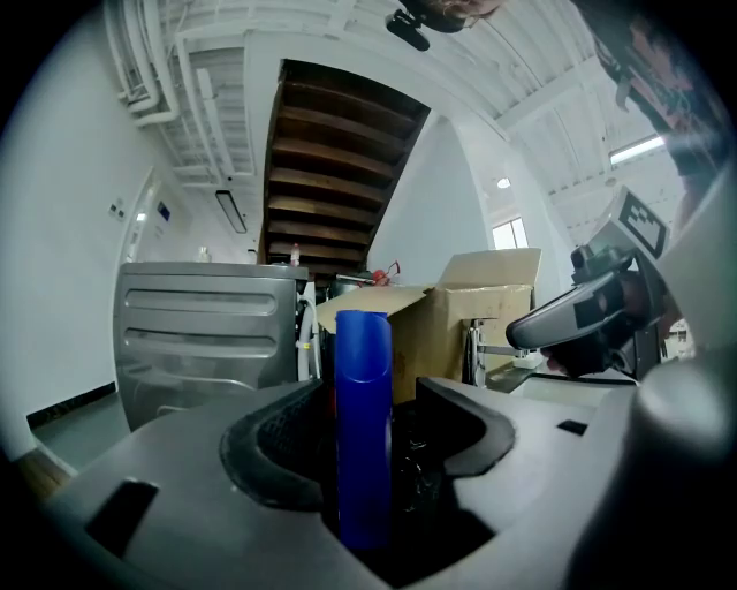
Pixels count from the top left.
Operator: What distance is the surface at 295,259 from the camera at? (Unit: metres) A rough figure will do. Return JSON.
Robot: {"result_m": 1.2}
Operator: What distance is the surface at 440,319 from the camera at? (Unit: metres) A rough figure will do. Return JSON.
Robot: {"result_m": 0.4}
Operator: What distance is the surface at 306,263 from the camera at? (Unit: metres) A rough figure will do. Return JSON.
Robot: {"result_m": 2.1}
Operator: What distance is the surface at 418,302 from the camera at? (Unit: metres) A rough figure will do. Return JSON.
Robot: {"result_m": 0.4}
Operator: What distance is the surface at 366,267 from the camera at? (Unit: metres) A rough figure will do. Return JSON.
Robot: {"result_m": 2.4}
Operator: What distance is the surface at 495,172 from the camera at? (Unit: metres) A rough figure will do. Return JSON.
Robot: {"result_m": 1.6}
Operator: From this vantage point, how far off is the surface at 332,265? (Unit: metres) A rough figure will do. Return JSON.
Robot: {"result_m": 2.3}
